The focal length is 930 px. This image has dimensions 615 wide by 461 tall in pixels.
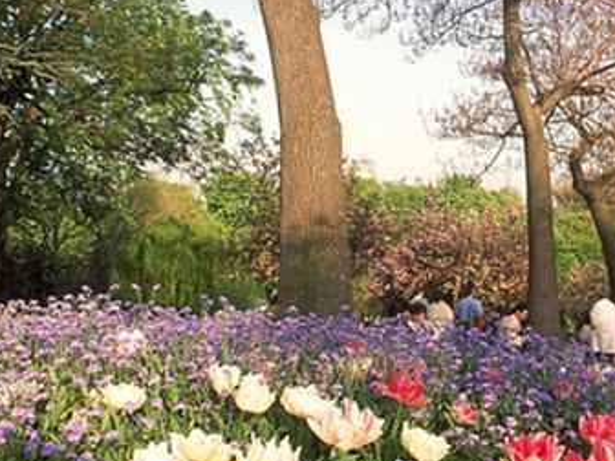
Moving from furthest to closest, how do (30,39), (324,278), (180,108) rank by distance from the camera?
(180,108), (30,39), (324,278)

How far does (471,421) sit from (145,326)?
2.41m

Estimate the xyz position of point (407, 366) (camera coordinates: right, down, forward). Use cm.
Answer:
(40, 54, 371)

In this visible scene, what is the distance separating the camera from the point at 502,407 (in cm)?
381

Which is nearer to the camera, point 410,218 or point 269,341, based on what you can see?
point 269,341

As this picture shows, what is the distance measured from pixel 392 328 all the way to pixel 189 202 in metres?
33.2

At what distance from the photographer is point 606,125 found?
55.8 ft

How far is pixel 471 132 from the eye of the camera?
18195mm

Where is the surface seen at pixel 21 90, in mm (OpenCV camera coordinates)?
(-5044, -2517, 17467)

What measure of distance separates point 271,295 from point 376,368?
23.8m

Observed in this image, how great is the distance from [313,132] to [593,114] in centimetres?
1141

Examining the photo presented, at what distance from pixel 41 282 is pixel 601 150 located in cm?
1692

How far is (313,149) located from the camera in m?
6.89

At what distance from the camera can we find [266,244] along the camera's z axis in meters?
26.2

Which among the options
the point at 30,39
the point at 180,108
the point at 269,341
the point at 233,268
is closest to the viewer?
the point at 269,341

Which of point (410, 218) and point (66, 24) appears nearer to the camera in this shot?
point (66, 24)

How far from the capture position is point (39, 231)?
30943 millimetres

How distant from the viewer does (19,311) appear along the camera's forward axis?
7.44 m

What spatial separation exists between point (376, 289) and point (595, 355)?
838 inches

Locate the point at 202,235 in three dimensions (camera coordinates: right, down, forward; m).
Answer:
(-3.52, 0.14, 32.71)

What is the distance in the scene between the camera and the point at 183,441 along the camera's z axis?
199 centimetres

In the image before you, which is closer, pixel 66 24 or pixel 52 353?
pixel 52 353

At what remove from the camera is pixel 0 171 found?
2198 centimetres
